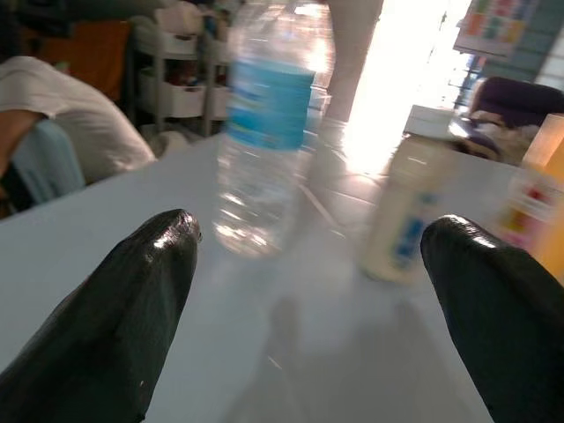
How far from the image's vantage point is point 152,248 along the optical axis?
0.241ft

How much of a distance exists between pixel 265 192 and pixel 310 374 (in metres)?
0.12

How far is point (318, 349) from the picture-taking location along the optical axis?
8.15 inches

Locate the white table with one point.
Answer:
[107, 239]

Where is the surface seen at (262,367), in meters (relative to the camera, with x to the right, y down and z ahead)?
(-0.010, 0.086, 0.190)

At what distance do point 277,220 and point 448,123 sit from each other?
134 mm

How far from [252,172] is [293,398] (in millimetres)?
142

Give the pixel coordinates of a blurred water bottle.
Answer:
(269, 123)

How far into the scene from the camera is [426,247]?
3.99 inches

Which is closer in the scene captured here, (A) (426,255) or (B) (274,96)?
(A) (426,255)

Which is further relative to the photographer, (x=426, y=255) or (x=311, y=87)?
(x=311, y=87)

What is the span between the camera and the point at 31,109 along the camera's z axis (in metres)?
0.78

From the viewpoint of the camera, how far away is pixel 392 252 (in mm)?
247

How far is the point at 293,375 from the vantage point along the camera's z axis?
0.19 meters

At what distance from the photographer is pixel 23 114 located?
77.4 centimetres

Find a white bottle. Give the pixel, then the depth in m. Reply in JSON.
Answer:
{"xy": [407, 198], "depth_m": 0.233}

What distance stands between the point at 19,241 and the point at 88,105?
0.78 m

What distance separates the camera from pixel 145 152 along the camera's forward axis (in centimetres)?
107.4

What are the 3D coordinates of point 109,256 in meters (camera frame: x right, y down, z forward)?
(-0.035, 0.010, 0.073)
